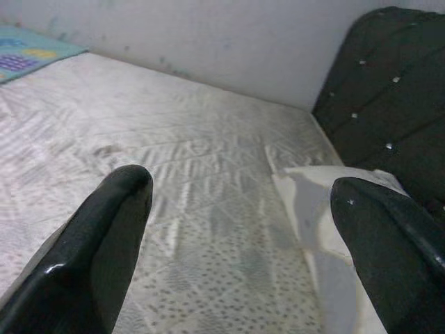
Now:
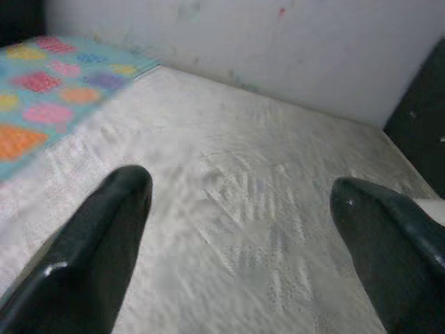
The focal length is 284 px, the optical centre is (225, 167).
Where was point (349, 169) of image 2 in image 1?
[262, 145]
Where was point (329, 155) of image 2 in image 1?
[245, 133]
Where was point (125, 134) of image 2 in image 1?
[21, 112]
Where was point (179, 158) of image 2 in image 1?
[75, 134]
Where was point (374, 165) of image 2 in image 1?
[290, 142]
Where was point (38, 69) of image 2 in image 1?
out of view
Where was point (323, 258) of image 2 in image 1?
[201, 220]
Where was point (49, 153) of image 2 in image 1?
out of view
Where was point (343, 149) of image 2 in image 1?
[262, 128]
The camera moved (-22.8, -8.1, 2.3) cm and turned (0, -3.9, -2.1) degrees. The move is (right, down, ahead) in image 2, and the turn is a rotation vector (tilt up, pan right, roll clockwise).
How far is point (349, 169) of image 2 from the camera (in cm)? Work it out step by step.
Match in image 1: (262, 145)
Lens distortion: small
Without the rotation = (262, 145) rotated by (0, 3.9, 2.1) degrees = (283, 146)
Disparity in x = 283 - 349 = -66 px
Pixels from centre = 283 - 225 = 58 px
Depth = (focal length * move right - pixels from centre * move ahead) / disparity = (284 * (-22.8) - 58 * 2.3) / (-66) = (-6475.2 - 133.4) / (-66) = -6608.6 / (-66) = 100.1 cm
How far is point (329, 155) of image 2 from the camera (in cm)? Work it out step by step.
Match in image 1: (245, 133)
Lens distortion: small
Without the rotation = (245, 133) rotated by (0, 3.9, 2.1) degrees = (266, 134)
Disparity in x = 266 - 329 = -63 px
Pixels from centre = 266 - 225 = 41 px
Depth = (focal length * move right - pixels from centre * move ahead) / disparity = (284 * (-22.8) - 41 * 2.3) / (-63) = (-6475.2 - 94.3) / (-63) = -6569.5 / (-63) = 104.3 cm
